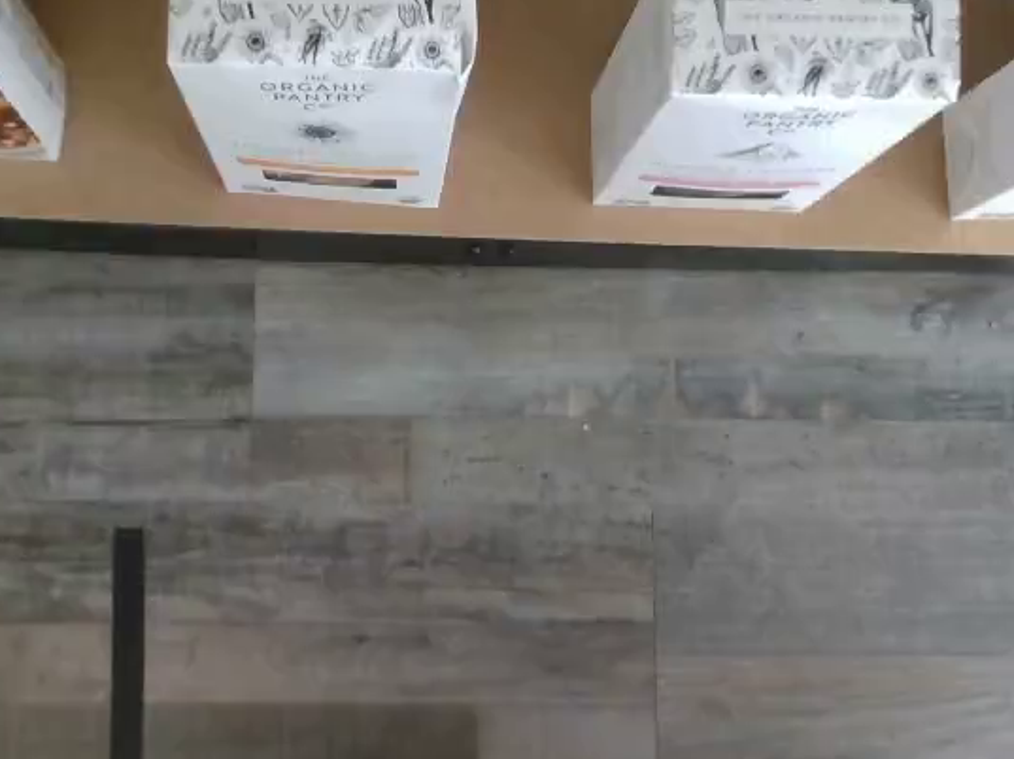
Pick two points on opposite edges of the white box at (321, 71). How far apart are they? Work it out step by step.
Actual span ≈ 12.1 cm
Edge pixels: (172, 71), (469, 71)
Apparent span = 469 − 172 = 297 px
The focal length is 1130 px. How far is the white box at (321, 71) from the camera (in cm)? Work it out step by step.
Depth = focal length × actual span ÷ apparent span = 1130 × 12.1 ÷ 297 = 46.0 cm
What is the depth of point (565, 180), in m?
0.647
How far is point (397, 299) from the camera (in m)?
0.711
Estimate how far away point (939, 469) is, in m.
0.710
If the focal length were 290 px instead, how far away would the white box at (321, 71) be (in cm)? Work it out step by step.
Depth = focal length × actual span ÷ apparent span = 290 × 12.1 ÷ 297 = 11.8 cm
